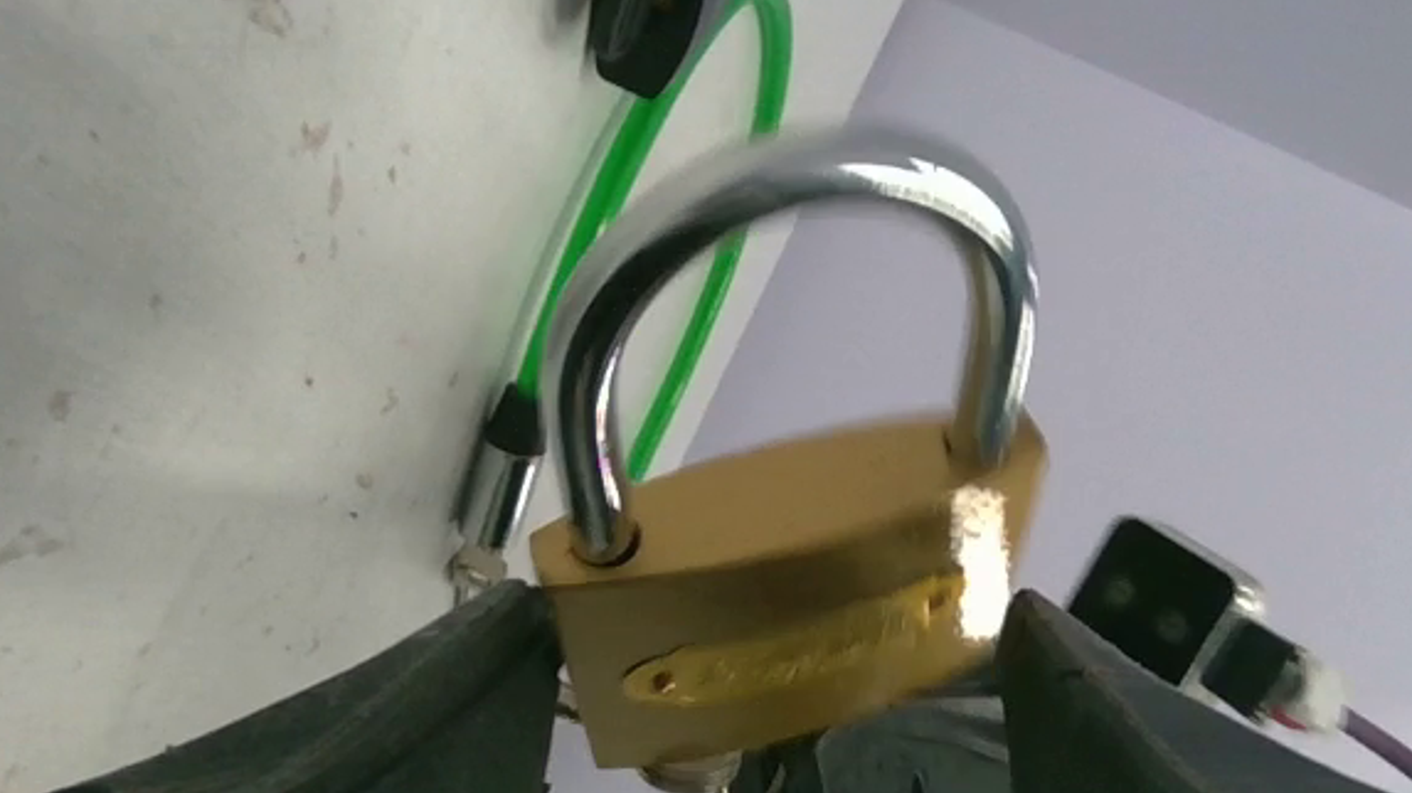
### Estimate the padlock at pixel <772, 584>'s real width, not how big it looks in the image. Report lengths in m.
0.063 m

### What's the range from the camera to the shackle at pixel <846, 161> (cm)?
10.5 cm

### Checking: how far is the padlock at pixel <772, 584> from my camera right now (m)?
0.131 m

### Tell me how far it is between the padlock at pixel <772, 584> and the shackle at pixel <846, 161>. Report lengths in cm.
5.2 cm

